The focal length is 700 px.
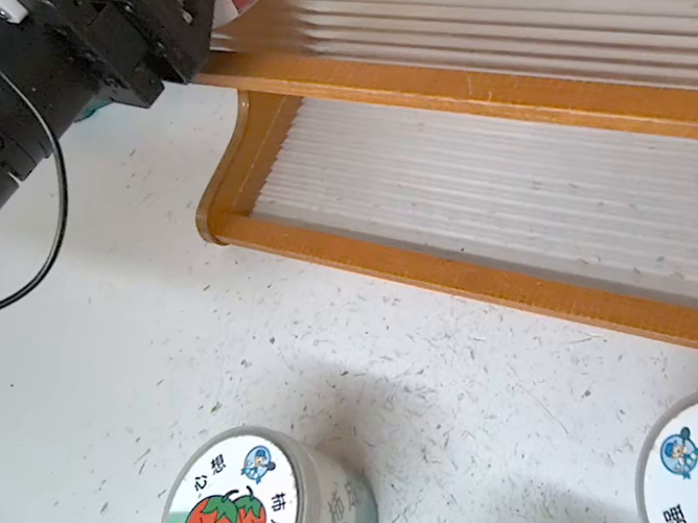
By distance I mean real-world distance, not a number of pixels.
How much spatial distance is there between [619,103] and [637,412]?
18.0 centimetres

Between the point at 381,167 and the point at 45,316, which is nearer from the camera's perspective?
the point at 381,167

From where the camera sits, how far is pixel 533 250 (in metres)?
0.45

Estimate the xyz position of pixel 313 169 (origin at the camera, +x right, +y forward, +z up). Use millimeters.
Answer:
(-22, 567, 70)

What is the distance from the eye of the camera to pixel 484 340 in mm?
443

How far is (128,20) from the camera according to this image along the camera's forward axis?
35.4 centimetres

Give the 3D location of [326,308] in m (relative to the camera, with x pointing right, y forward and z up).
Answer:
(-0.010, 0.511, -0.029)

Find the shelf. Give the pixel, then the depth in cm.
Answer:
(657, 102), 27.4 cm

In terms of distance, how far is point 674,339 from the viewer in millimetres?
379

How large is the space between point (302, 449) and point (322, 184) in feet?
0.74

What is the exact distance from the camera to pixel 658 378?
382mm

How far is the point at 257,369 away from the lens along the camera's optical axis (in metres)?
0.51

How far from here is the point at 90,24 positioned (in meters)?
0.34

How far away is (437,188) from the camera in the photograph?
1.662 feet

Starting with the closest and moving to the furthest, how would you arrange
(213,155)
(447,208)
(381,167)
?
(447,208) → (381,167) → (213,155)

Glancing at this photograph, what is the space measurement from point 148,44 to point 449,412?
0.26 meters

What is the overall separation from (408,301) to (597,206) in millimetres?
141

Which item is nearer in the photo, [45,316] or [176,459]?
[176,459]
